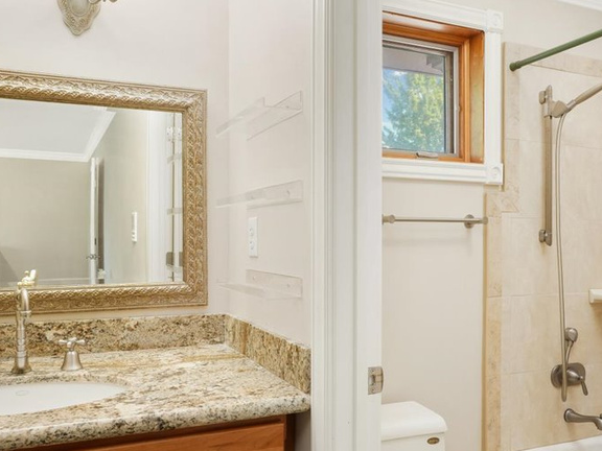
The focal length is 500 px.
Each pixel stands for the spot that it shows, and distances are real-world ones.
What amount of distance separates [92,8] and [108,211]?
0.62 metres

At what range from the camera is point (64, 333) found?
1439mm

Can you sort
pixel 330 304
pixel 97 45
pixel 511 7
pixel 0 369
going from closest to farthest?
pixel 330 304 → pixel 0 369 → pixel 97 45 → pixel 511 7

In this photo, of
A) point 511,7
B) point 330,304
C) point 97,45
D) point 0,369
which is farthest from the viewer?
point 511,7

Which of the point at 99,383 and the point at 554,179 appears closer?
the point at 99,383

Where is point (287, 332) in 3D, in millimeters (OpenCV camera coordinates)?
(-37, 270, 1258)

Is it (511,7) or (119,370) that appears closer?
(119,370)

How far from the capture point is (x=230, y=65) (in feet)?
5.56

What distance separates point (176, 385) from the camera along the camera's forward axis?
1.19m

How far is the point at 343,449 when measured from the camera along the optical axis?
1.09 m

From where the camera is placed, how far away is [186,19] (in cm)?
165

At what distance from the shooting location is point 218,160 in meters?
1.69

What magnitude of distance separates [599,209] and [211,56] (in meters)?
1.86

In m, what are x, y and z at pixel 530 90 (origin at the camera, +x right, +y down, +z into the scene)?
(0.95, -0.56, 2.25)

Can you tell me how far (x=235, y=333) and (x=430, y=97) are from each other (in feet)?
4.29

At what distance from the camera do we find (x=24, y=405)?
1202mm

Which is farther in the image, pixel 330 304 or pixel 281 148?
pixel 281 148

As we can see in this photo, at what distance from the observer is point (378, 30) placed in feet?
3.76

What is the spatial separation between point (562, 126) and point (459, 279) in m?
0.83

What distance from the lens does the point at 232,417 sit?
3.46ft

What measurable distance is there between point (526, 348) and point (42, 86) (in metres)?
2.11

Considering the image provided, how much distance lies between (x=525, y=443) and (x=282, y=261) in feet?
5.19

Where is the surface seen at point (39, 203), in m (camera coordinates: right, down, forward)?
(-0.79, -0.07, 1.44)
